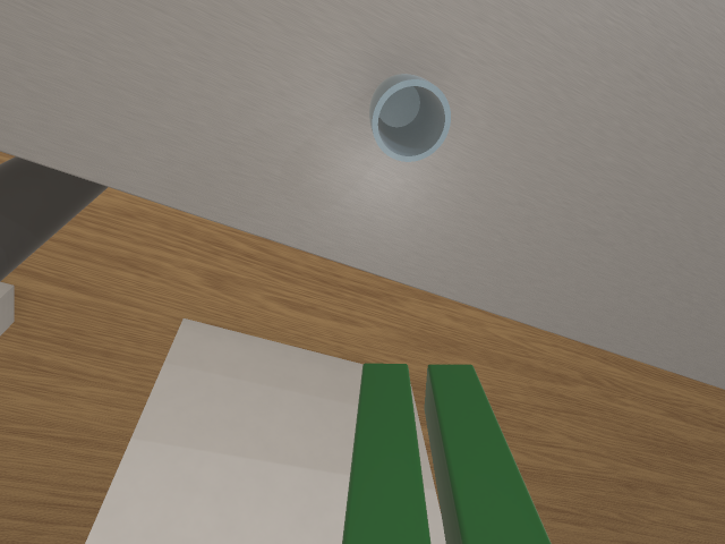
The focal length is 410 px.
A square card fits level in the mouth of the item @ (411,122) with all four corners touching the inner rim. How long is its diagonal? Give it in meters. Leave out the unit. 0.041
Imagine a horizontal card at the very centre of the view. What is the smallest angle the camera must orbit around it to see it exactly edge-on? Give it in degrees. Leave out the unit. 56
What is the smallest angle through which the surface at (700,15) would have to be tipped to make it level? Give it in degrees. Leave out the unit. 0
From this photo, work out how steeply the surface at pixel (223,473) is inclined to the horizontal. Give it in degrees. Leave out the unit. 90
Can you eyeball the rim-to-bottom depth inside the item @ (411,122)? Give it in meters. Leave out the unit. 0.052
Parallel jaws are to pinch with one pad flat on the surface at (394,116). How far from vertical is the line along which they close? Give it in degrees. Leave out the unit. 0
